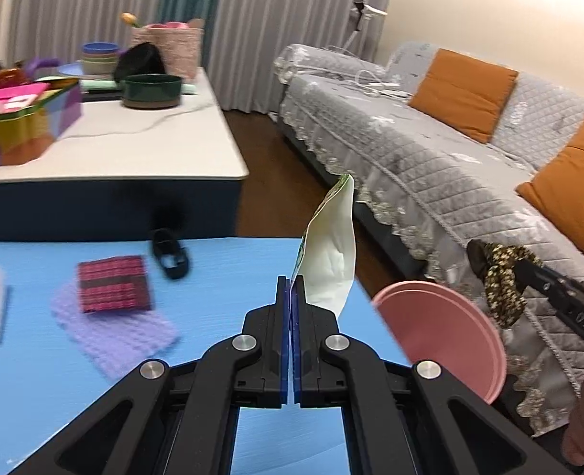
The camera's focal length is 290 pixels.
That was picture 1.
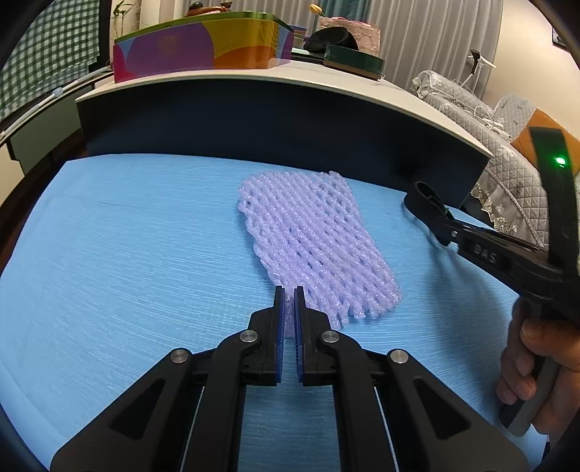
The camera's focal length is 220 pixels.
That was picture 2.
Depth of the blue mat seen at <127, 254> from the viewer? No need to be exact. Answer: 140 mm
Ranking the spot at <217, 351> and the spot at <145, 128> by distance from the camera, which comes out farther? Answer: the spot at <145, 128>
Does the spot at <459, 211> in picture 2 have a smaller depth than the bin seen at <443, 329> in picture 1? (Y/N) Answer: Y
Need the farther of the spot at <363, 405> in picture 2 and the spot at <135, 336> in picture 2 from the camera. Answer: the spot at <135, 336> in picture 2
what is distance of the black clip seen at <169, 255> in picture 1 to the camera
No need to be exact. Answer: 330 mm
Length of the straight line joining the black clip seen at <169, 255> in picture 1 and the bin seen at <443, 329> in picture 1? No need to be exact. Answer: 474 mm
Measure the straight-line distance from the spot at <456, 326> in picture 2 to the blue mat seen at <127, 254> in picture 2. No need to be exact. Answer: 273 mm
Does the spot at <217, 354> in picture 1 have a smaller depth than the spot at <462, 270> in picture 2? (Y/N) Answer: Y
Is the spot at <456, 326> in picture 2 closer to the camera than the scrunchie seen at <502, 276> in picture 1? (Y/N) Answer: Y
